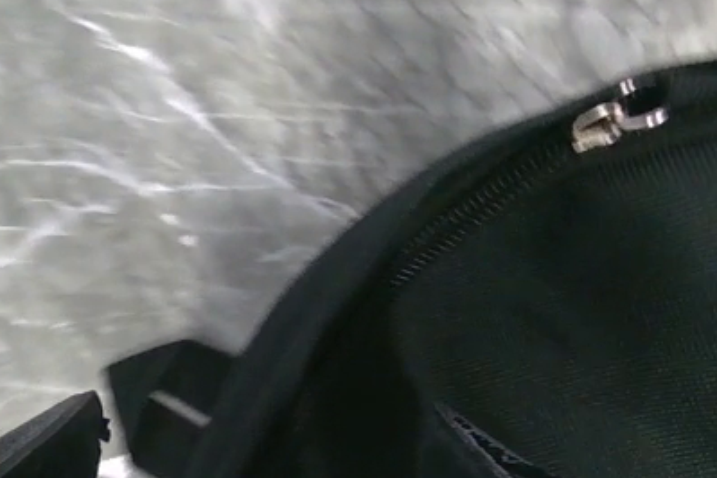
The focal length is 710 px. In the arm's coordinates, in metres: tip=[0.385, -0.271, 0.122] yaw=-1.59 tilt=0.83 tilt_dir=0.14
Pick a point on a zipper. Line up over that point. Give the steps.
Zipper: at (655, 114)
Going straight down, the gripper lands at: (267, 411)
Gap right in the picture ≈ 0.074 m
Gap up in the picture ≈ 0.059 m
Picture right, in the arm's axes = (cos(yaw), sin(yaw)) = (cos(-1.59), sin(-1.59)) = (-0.019, -1.000)
Picture up, in the arm's axes = (-sin(yaw), cos(yaw)) = (1.000, -0.019)
Move = gap right · picture right + gap up · picture up = 0.074 · (-0.019, -1.000) + 0.059 · (1.000, -0.019) = (0.058, -0.075) m
Goal = tip + move = (0.385, -0.271) + (0.058, -0.075) = (0.443, -0.346) m
Distance to move = √(0.058² + (-0.075)²) = 0.095 m
Lined up before the move (within 0.02 m)? 0.095 ≥ 0.02, so no
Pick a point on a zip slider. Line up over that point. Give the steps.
Zip slider: at (606, 123)
Going straight down, the gripper lands at: (267, 411)
Gap right in the picture ≈ 0.066 m
Gap up in the picture ≈ 0.058 m
Picture right, in the arm's axes = (cos(yaw), sin(yaw)) = (cos(-1.59), sin(-1.59)) = (-0.019, -1.000)
Picture up, in the arm's axes = (-sin(yaw), cos(yaw)) = (1.000, -0.019)
Move = gap right · picture right + gap up · picture up = 0.066 · (-0.019, -1.000) + 0.058 · (1.000, -0.019) = (0.057, -0.067) m
Goal = tip + move = (0.385, -0.271) + (0.057, -0.067) = (0.442, -0.338) m
Distance to move = √(0.057² + (-0.067)²) = 0.088 m
Lined up before the move (within 0.02 m)? 0.088 ≥ 0.02, so no
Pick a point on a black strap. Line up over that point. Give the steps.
Black strap: at (168, 389)
Going straight down, the gripper lands at: (267, 411)
Gap right in the picture ≈ -0.059 m
Gap up in the picture ≈ -0.010 m (as if seen from straight overhead; perspective puts the point's pixel above the landing spot)
Picture right, in the arm's axes = (cos(yaw), sin(yaw)) = (cos(-1.59), sin(-1.59)) = (-0.019, -1.000)
Picture up, in the arm's axes = (-sin(yaw), cos(yaw)) = (1.000, -0.019)
Move = gap right · picture right + gap up · picture up = -0.059 · (-0.019, -1.000) + (-0.010) · (1.000, -0.019) = (-0.009, 0.059) m
Goal = tip + move = (0.385, -0.271) + (-0.009, 0.059) = (0.376, -0.212) m
Distance to move = √((-0.009)² + 0.059²) = 0.060 m
Lined up before the move (within 0.02 m)? 0.060 ≥ 0.02, so no
